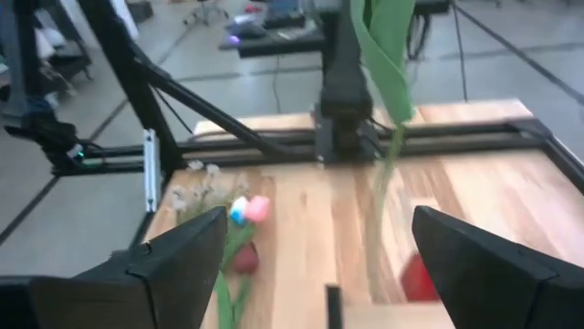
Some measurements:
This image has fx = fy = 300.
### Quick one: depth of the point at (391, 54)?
about 5.3 inches

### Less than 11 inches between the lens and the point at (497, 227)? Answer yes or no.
no

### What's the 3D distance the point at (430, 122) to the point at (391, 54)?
about 22.5 inches

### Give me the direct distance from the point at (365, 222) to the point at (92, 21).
about 20.0 inches

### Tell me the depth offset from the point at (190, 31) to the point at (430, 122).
about -135.5 inches

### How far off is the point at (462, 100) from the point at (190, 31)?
about 140.1 inches

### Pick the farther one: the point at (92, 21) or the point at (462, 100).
the point at (462, 100)

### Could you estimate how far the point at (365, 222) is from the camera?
about 18.8 inches

